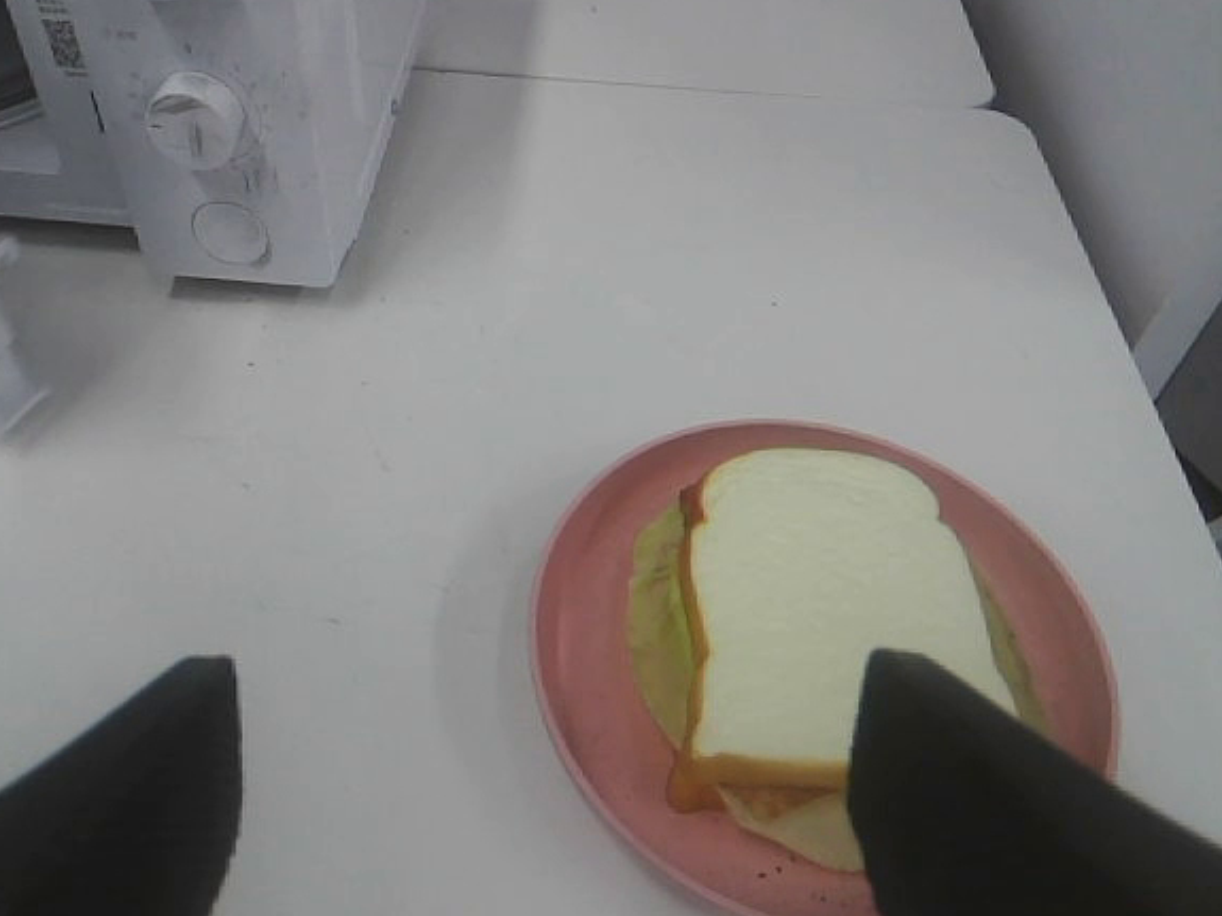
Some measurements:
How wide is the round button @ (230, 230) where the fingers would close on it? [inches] 1.4 inches
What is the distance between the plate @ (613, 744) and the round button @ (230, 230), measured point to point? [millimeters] 298 millimeters
